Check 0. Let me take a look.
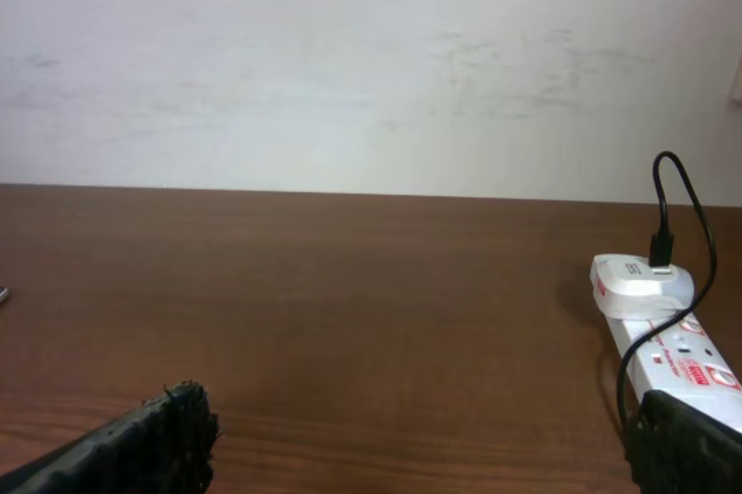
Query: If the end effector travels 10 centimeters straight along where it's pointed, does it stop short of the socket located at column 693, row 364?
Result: Yes.
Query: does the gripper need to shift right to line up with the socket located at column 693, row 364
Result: Yes.
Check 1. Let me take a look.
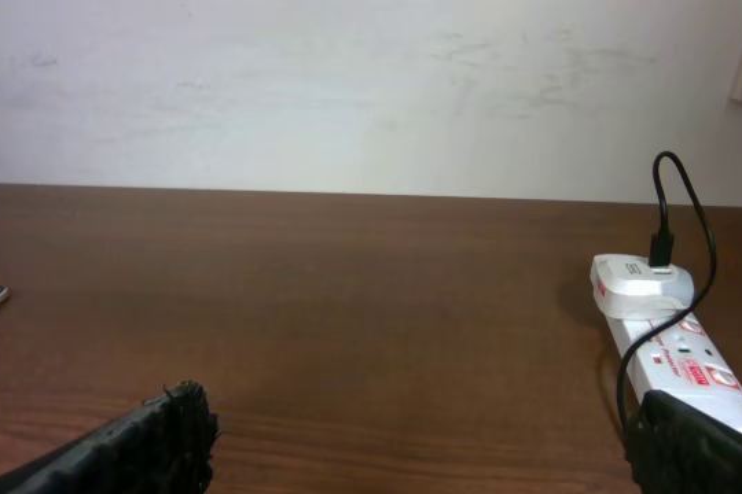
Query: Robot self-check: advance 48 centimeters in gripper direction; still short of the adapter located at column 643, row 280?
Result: No.
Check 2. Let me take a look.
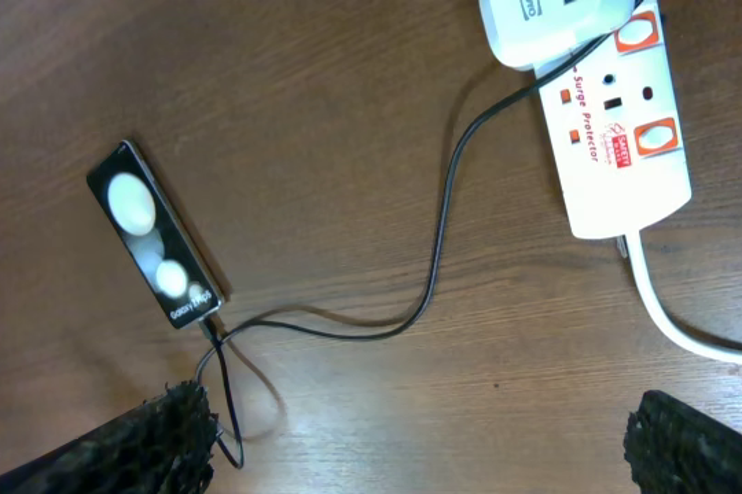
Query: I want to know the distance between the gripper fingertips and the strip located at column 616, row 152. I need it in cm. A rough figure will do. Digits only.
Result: 20
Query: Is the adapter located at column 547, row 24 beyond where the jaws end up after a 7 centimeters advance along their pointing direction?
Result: Yes.
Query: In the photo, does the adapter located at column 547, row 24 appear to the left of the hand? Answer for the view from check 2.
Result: No.
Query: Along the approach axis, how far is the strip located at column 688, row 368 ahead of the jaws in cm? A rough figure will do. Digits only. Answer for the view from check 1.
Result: 17
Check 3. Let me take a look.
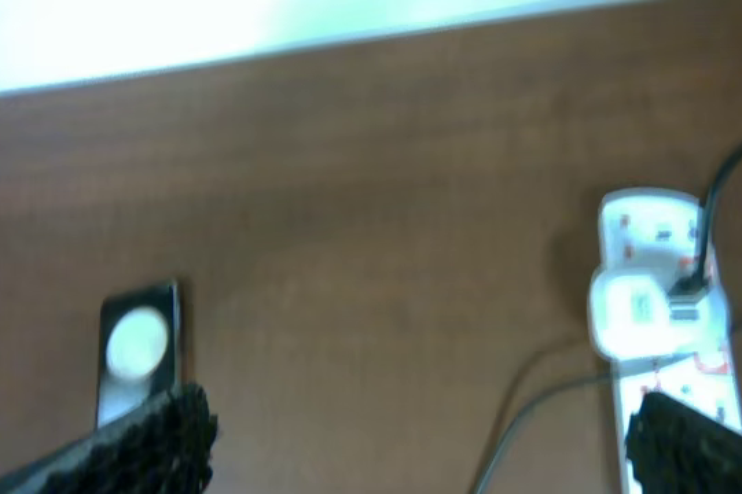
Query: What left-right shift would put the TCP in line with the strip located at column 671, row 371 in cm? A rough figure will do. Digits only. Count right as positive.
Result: 14
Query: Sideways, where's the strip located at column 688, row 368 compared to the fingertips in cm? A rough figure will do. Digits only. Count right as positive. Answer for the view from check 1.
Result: 18
